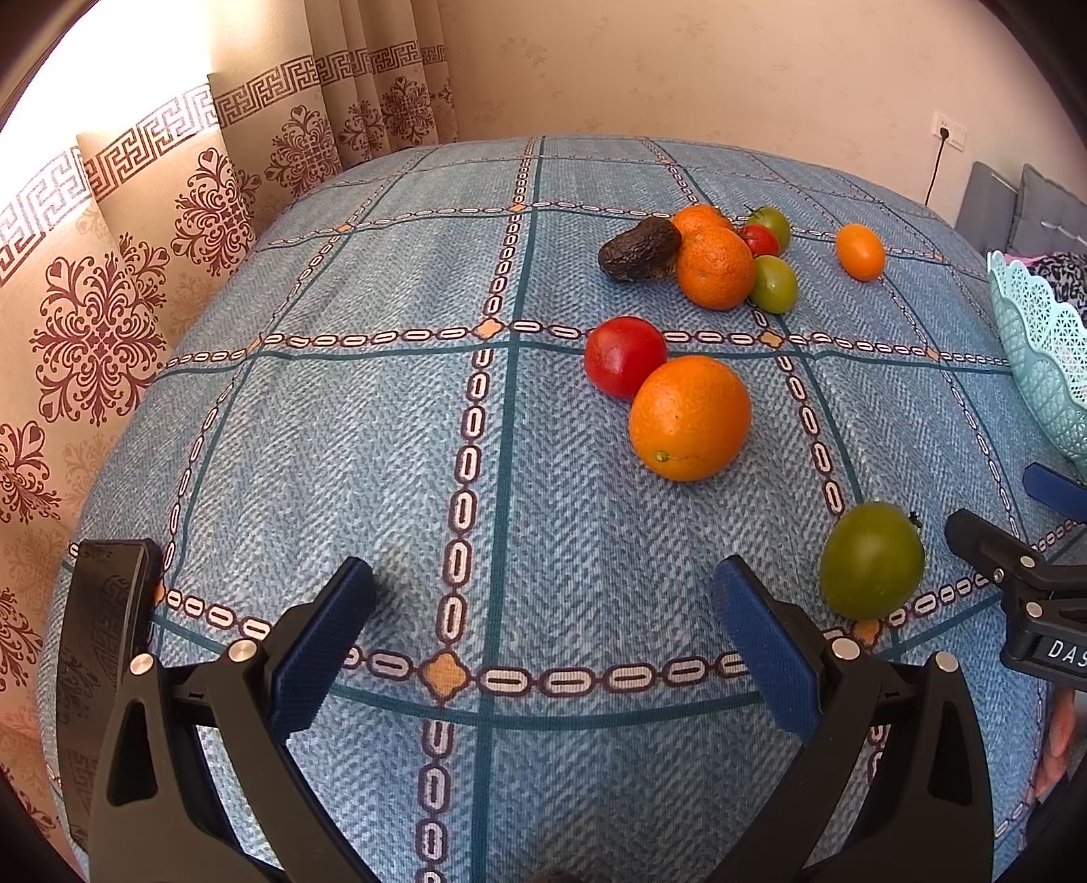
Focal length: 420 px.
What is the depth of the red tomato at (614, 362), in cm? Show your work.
Actual size ≈ 2.9 cm
Edge pixels: (594, 386), (649, 323)
Size in the image = √((649 − 594)² + (386 − 323)²) = 84 px
Distance from the camera = focal length × actual size ÷ size in the image = 420 × 2.9 ÷ 84 = 14.5 cm
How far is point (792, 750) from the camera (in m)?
0.075
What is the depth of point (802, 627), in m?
0.070
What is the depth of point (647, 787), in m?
0.075
